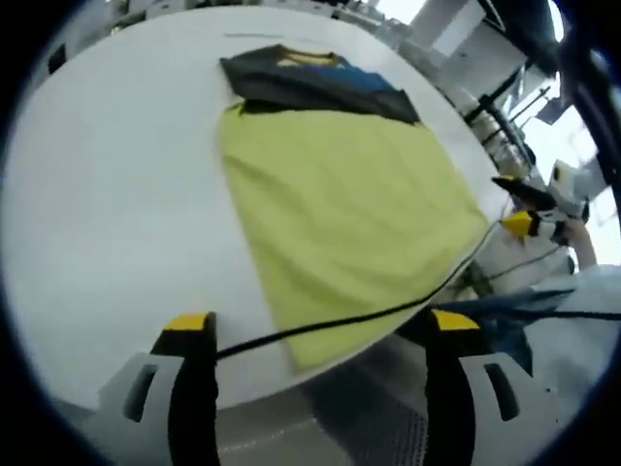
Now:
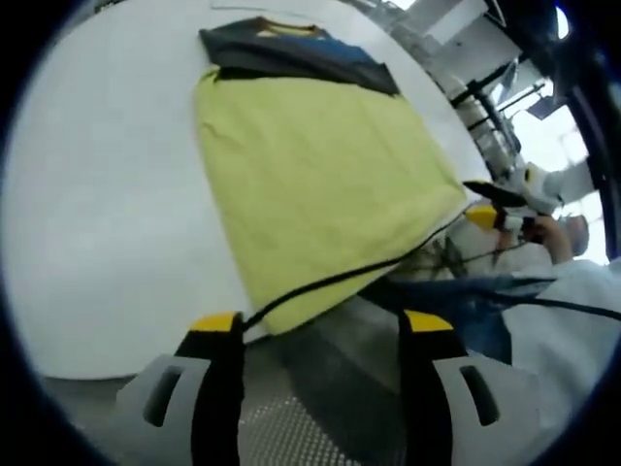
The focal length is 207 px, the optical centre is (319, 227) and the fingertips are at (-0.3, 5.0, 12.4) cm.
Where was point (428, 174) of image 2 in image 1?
[451, 204]
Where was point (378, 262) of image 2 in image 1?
[409, 300]
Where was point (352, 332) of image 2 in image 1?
[387, 373]
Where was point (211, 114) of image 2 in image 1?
[236, 147]
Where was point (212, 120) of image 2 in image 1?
[239, 154]
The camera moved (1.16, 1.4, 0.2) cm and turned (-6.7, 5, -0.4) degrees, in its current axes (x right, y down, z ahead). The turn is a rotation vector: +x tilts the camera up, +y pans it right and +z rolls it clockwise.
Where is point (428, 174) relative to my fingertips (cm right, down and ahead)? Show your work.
In image 1: (451, 204)
Lens distortion: too large to triangulate
Depth ≈ 26.7 cm
Right of the camera ≈ 16.1 cm
Down from the camera ≈ -7.9 cm
Offset = (right, down, depth) − fingertips = (16.1, -7.9, 26.7) − (-0.3, 5.0, 12.4) = (16.4, -12.9, 14.3) cm
Between the fingers? no
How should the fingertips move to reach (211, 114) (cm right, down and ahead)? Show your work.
In image 1: (236, 147)
Lens distortion: too large to triangulate
Depth ≈ 14.4 cm
Right of the camera ≈ -9.6 cm
Down from the camera ≈ -10.0 cm
Offset = (right, down, depth) − fingertips = (-9.6, -10.0, 14.4) − (-0.3, 5.0, 12.4) = (-9.3, -15.0, 2.0) cm
Between the fingers? no
